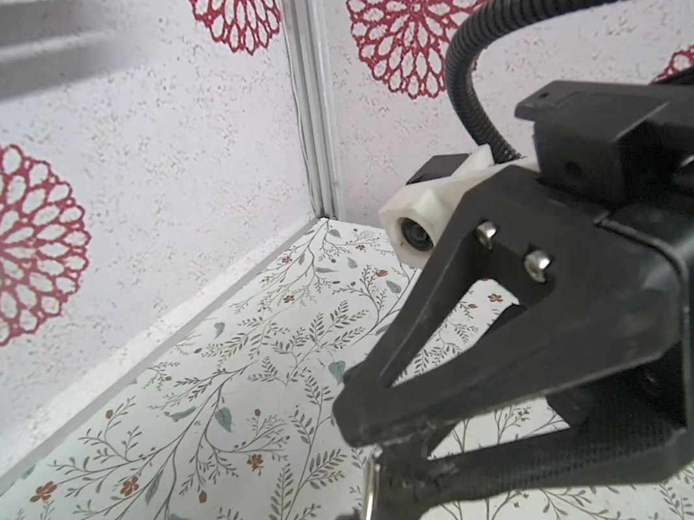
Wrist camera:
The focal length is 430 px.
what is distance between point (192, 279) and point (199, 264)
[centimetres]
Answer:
Approximately 2.1 centimetres.
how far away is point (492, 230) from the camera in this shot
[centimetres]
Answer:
Approximately 12.3 centimetres.
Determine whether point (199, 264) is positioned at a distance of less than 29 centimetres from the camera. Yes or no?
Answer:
No.
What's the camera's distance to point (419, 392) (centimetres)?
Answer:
Approximately 10.4 centimetres.
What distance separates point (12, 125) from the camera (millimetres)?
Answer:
Approximately 396 millimetres.
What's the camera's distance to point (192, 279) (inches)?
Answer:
Approximately 23.1 inches.
